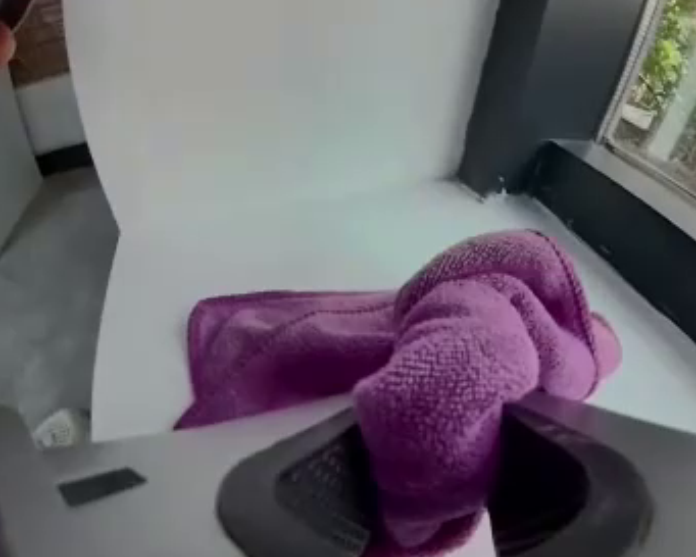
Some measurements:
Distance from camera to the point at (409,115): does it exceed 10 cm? yep
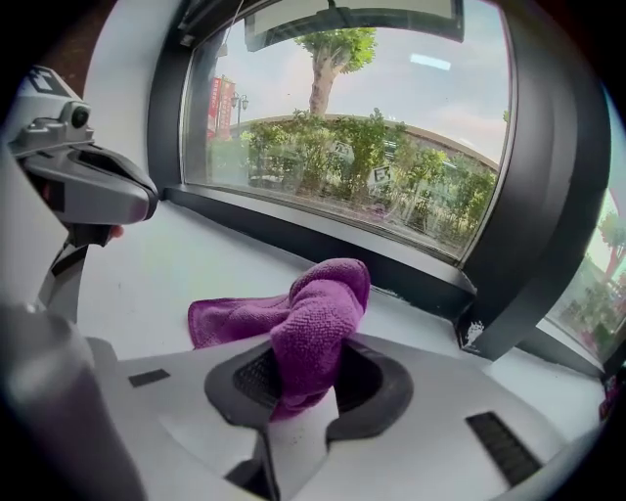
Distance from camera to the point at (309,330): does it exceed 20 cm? nope
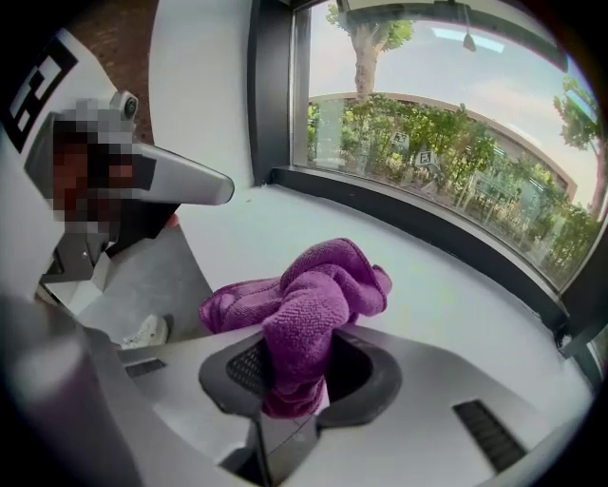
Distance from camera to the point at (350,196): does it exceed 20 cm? yep
